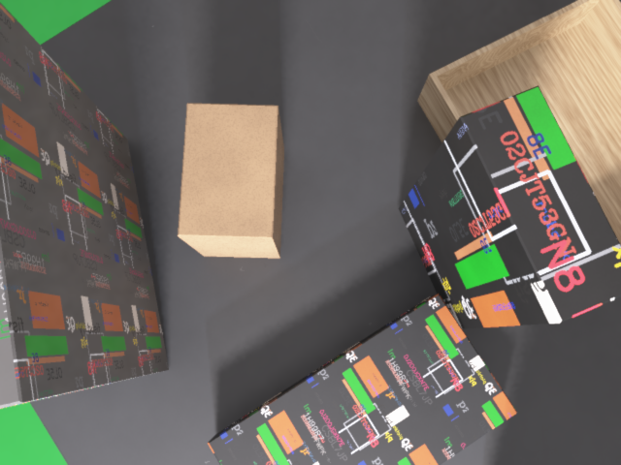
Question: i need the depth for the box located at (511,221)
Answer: 243mm

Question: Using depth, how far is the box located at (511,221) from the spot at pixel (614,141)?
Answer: 249mm

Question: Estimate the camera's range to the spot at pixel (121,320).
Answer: 330mm

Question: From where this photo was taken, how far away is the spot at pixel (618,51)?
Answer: 429mm

